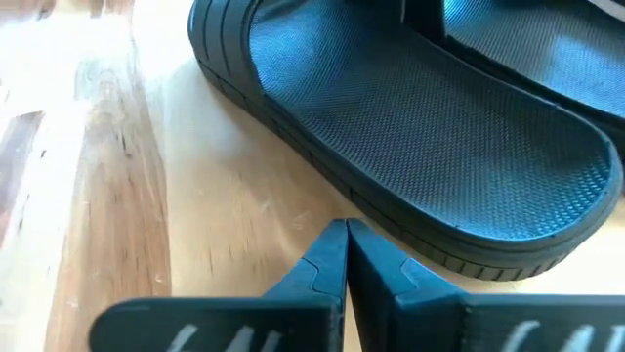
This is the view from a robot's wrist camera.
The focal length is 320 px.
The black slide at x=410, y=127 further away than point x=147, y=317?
Yep
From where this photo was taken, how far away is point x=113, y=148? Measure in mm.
~164 mm
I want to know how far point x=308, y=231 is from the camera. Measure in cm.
~13.0 cm
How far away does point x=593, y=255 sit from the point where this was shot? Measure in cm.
~11.8 cm
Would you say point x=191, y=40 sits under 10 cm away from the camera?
Nope
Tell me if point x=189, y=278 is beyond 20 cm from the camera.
Nope
